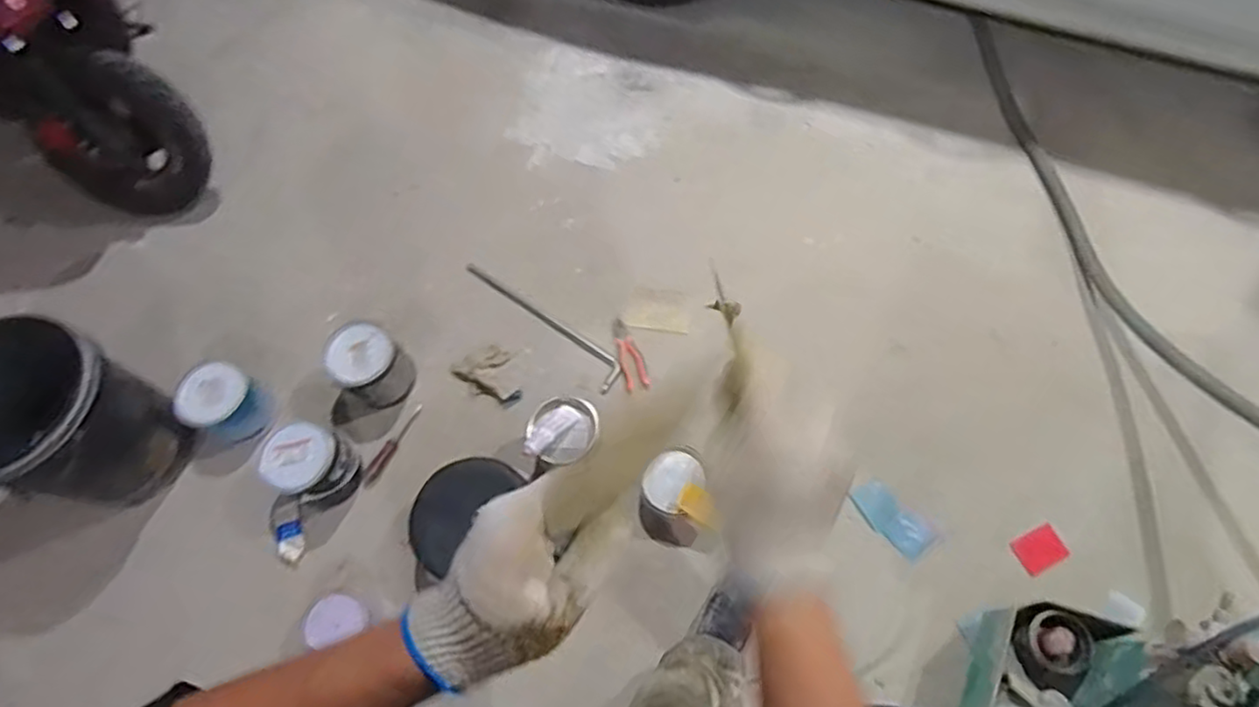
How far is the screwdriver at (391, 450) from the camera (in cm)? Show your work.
Edge pixels: (420, 404), (365, 487)
Actual span across the view: about 22.9 cm
Span in pixels = sqrt((420 - 365)^2 + (487 - 404)^2) = 100 px
Focal length: about 680 px
Distance from the camera = focal length * actual span / span in pixels = 680 * 22.9 / 100 = 155.7 cm
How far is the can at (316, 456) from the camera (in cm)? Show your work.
Edge pixels: (257, 461), (362, 461)
Actual span across the view: about 22.3 cm
Span in pixels = 362 - 257 = 105 px
Distance from the camera = focal length * actual span / span in pixels = 680 * 22.3 / 105 = 144.4 cm
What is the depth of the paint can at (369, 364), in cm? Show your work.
Edge pixels: (334, 331), (403, 399)
Actual span across the view: about 21.9 cm
Span in pixels = sqrt((403 - 334)^2 + (399 - 331)^2) = 97 px
Distance from the camera = focal length * actual span / span in pixels = 680 * 21.9 / 97 = 153.5 cm
